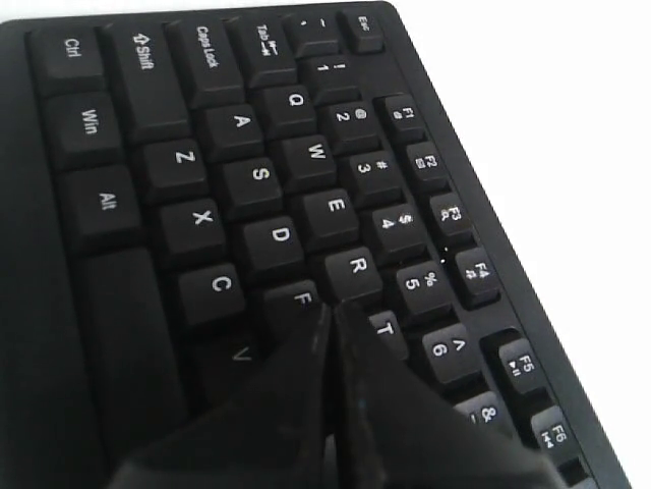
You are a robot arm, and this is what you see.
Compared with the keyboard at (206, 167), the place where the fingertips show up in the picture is lower.
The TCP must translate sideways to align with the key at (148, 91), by 5.1 centimeters left.
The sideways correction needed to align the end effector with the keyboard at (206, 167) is 3.4 centimeters left.
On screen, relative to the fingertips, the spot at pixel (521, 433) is lower.
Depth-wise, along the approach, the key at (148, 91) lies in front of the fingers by 4.7 centimeters.
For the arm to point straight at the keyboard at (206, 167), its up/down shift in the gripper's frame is 3.9 centimeters up.
